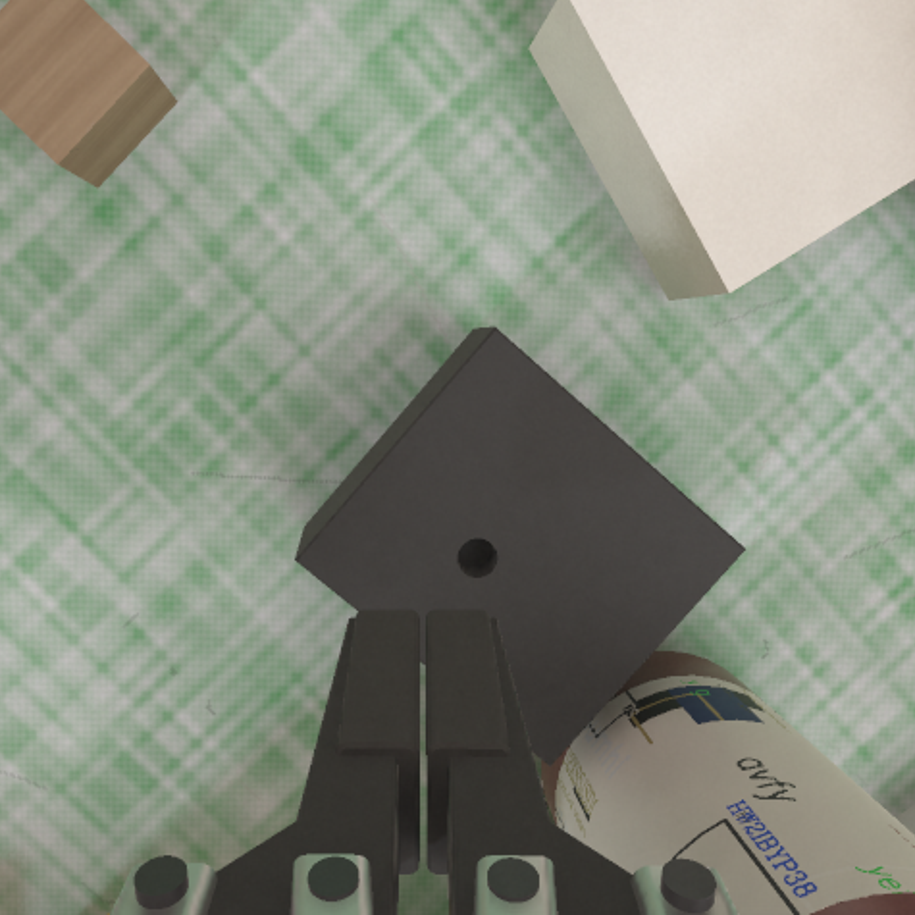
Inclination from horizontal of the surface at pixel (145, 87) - 90 deg
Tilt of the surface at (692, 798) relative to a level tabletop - 90 deg
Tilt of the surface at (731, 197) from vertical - 90 deg
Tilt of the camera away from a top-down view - 10 deg
